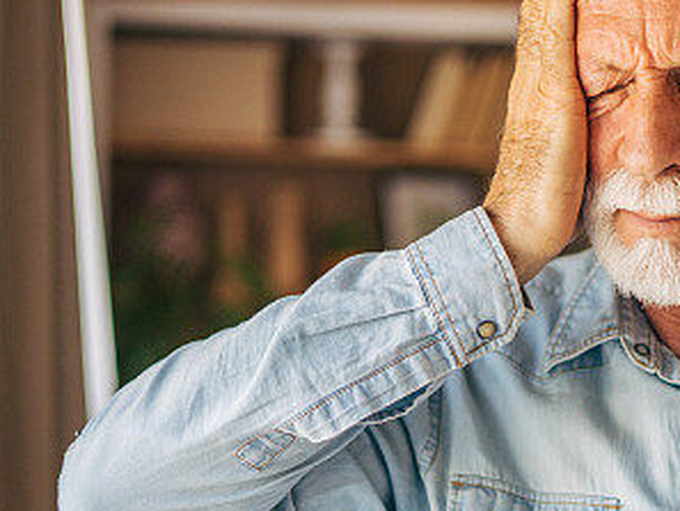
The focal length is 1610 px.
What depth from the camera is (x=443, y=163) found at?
12.5 feet

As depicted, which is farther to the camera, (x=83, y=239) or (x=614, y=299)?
(x=83, y=239)

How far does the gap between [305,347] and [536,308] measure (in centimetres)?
25

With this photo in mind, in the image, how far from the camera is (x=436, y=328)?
116cm

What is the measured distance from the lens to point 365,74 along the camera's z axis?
4022 mm

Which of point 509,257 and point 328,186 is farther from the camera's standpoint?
point 328,186

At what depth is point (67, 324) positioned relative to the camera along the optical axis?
2129 mm

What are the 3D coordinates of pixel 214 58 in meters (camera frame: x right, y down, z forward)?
(-0.28, -0.45, 3.79)

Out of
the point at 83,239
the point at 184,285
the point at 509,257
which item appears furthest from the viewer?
the point at 184,285

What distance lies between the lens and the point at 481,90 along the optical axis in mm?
3729

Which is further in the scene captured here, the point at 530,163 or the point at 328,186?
the point at 328,186

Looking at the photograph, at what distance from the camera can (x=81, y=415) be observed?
2.10 metres

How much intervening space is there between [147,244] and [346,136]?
1.84 ft

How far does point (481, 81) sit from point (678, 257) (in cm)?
255

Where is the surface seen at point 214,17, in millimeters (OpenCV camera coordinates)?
(-278, -533, 3735)

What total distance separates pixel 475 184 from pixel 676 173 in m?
2.63

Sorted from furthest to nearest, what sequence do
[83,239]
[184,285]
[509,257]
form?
[184,285]
[83,239]
[509,257]

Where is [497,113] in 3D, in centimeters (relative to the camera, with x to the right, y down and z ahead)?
(36, -32, 369)

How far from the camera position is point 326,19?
375cm

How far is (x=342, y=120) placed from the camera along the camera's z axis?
380cm

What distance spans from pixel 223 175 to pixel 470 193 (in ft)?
1.99

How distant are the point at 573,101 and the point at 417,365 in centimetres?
23

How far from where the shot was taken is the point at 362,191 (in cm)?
398
